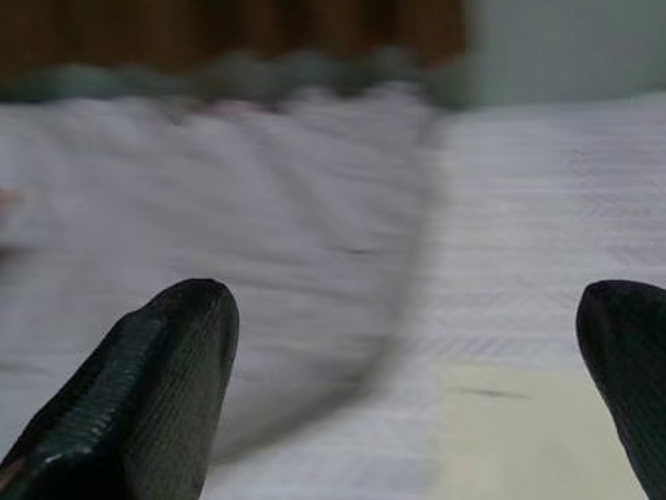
Calculate the distance from the surface at [373, 367] to the surface at [355, 124]. (in cm)
51.3
Calculate the distance from the surface at [96, 403] to the surface at [355, 406]. (in cm)
40.7
Calculate the distance from the surface at [615, 24] to the surface at [276, 55]. (in cm)
53.8
For the surface at [276, 55] and the surface at [662, 384], whose distance to the camera is larger?
surface at [276, 55]
I want to know how far the surface at [96, 403] is from the camera. (in cm)
6.4
I want to know how far the surface at [355, 124] is from the camera. (in cm)
89.9
Of the surface at [355, 406] and the surface at [615, 24], which lies nearer to the camera?
surface at [355, 406]
